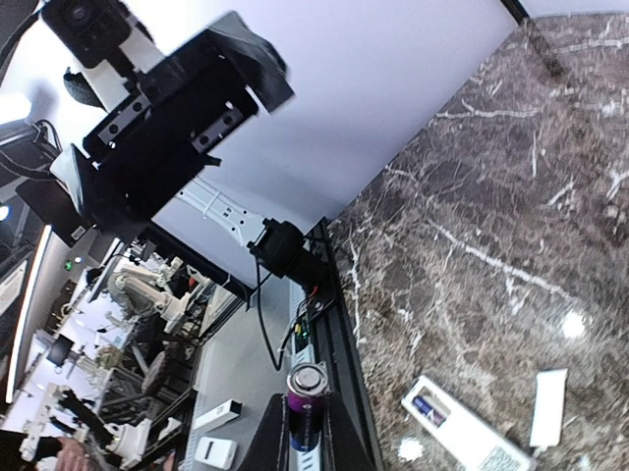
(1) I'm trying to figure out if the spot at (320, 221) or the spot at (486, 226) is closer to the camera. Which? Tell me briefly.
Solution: The spot at (486, 226), I think.
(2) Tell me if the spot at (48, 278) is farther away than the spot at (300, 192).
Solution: yes
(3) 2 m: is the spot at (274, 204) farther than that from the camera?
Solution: no
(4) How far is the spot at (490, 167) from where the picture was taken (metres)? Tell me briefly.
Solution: Close to 0.420 m.
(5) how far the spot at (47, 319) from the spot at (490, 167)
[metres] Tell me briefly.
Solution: About 4.642 m apart.
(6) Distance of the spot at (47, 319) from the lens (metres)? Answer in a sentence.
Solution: The depth is 3.276 m.
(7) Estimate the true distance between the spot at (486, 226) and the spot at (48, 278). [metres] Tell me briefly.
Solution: Straight line: 5.413 m.
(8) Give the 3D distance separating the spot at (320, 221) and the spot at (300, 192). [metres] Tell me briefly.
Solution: roughly 0.087 m
